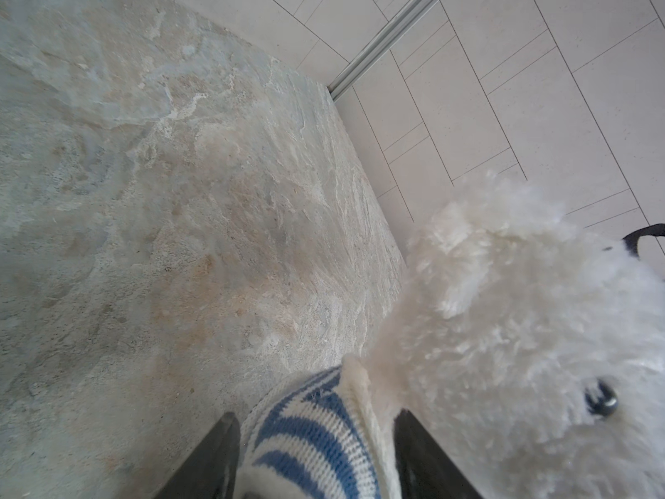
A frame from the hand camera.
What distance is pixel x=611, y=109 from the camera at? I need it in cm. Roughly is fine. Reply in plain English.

Along the camera's viewing axis, pixel x=611, y=109 is 58 cm out.

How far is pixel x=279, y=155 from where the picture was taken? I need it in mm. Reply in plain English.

Pixel x=279, y=155 is at a depth of 482 mm.

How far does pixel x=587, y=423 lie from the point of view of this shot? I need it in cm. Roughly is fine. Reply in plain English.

The distance from the camera to pixel x=587, y=423 is 11 cm.

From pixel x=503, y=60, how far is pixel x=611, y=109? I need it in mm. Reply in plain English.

The distance of pixel x=503, y=60 from pixel x=611, y=109 is about 221 mm.

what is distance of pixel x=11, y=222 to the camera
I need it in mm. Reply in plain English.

Seen from the camera, pixel x=11, y=222 lies at a depth of 187 mm.

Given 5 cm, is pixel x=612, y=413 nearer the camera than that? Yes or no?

no

